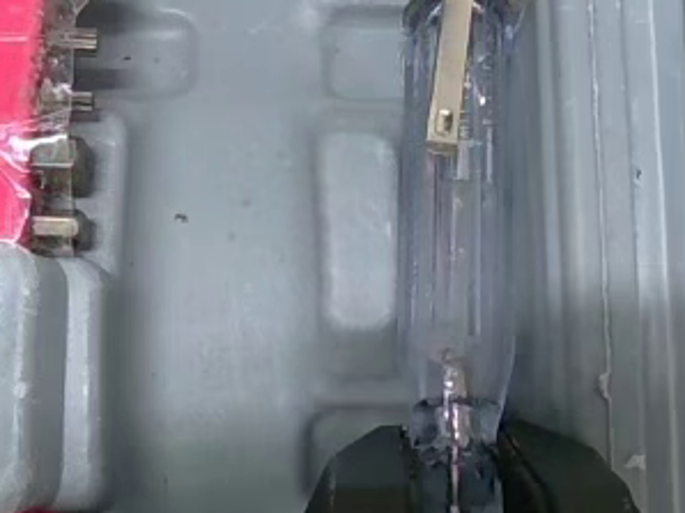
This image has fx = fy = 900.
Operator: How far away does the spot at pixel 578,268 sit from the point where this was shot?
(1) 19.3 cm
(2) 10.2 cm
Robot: 2
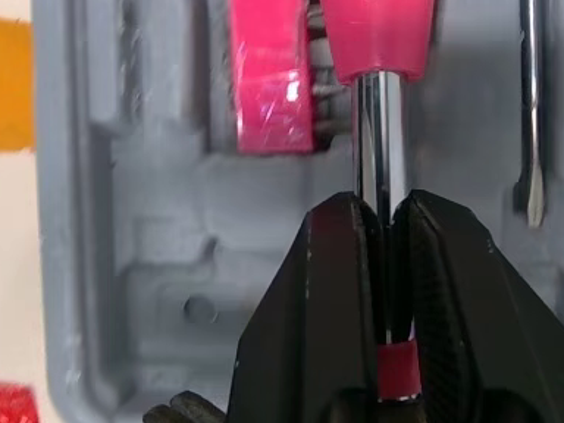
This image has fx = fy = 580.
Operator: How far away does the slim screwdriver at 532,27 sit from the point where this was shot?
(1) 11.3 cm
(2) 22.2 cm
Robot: 1
